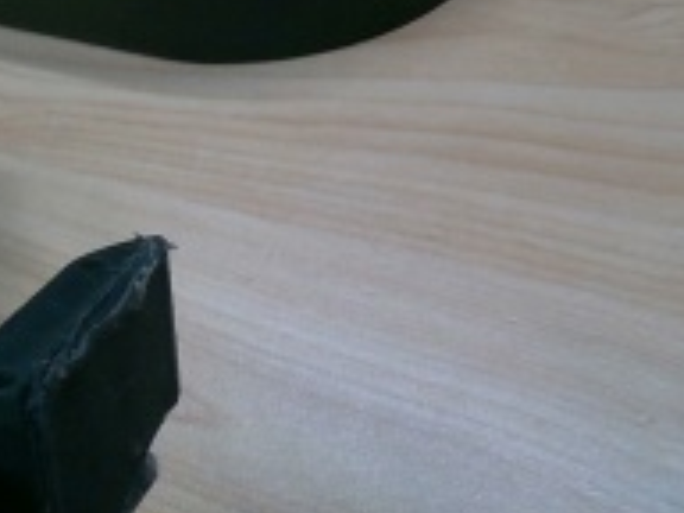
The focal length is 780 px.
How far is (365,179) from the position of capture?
0.182 m

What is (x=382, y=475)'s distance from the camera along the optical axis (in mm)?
135

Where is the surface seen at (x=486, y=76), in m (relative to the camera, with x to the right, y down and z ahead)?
(0.038, -0.047, 0.202)

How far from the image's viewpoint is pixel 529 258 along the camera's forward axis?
0.531ft

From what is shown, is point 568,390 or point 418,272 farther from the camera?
point 418,272

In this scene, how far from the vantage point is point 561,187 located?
17.3 centimetres

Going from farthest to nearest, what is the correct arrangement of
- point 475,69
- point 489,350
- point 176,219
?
point 475,69
point 176,219
point 489,350

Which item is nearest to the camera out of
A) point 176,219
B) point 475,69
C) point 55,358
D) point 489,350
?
point 55,358

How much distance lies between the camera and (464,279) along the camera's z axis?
160 mm

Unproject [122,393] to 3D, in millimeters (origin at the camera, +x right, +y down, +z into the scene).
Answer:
(-23, 15, 83)

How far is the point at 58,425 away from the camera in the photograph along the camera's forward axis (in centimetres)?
6.9

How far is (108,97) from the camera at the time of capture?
0.215 m

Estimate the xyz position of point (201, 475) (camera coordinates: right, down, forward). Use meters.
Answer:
(-0.025, 0.039, 0.140)

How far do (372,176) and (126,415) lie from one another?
0.110 metres

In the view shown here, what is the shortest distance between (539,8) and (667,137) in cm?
6.2

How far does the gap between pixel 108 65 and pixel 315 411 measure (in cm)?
13.1

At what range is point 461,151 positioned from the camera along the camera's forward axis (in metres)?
0.185

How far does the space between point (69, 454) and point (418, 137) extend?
0.135m

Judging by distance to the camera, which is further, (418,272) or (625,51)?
(625,51)

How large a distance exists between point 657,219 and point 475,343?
5.1 cm

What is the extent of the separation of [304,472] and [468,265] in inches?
2.17

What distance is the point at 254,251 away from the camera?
6.79 inches

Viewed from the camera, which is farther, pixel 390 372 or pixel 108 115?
pixel 108 115
